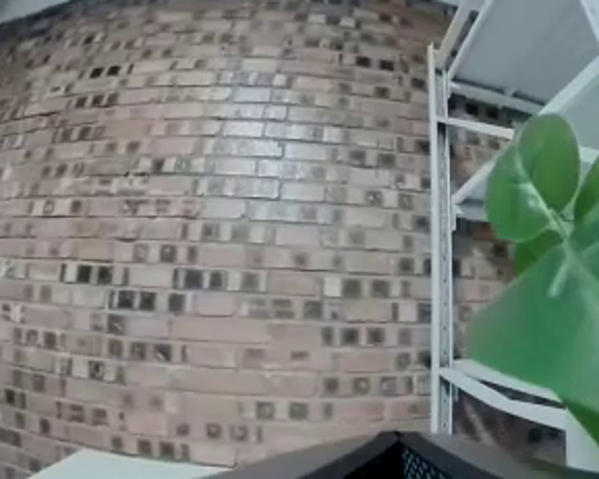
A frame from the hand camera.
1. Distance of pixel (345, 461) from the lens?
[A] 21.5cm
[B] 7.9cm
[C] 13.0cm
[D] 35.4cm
[B] 7.9cm
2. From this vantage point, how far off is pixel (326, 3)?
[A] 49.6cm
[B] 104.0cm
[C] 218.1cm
[B] 104.0cm
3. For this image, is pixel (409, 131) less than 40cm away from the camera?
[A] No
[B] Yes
[A] No
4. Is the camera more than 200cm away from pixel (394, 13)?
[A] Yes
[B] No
[B] No
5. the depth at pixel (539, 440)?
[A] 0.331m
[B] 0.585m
[B] 0.585m
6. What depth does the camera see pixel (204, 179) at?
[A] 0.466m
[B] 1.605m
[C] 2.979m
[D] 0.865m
[D] 0.865m
